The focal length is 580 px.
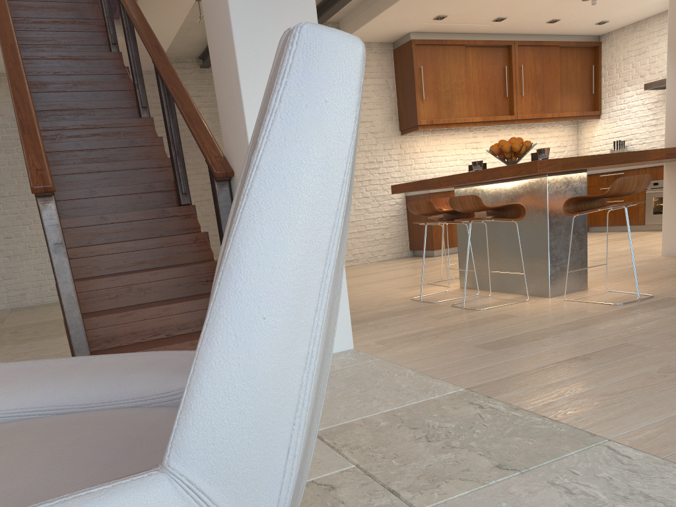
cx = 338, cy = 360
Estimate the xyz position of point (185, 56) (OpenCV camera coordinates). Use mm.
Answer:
(-2107, -4196, 7934)

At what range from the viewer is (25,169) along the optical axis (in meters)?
7.40

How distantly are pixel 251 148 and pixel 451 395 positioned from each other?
1.75 metres

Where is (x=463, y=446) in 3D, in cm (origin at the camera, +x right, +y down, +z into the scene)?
(40, 27, 184)

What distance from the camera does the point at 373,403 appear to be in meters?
2.34

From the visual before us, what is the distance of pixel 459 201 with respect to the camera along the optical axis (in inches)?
153

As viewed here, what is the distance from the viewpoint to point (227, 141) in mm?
3119

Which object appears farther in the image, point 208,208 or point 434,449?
point 208,208

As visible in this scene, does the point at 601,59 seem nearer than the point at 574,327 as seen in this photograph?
No

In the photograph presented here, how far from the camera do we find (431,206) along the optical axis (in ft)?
13.9

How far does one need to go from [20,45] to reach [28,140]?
3.21 meters

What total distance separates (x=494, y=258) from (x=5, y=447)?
4.03 m

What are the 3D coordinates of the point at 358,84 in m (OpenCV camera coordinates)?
(0.02, -0.33, 0.69)

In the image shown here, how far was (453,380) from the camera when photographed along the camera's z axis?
8.22 ft

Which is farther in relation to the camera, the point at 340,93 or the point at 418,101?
the point at 418,101

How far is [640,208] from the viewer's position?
7.90 metres

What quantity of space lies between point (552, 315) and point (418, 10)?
4.71 m

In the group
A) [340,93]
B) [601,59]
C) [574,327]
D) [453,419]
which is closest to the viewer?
[340,93]

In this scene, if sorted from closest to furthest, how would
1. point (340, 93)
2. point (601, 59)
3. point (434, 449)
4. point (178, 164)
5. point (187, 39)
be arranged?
point (340, 93) < point (434, 449) < point (178, 164) < point (187, 39) < point (601, 59)

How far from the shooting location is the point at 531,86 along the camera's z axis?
26.8ft

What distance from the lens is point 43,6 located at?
5.91 m

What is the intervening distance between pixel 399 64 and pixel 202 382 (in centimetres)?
802

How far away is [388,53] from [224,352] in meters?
8.09
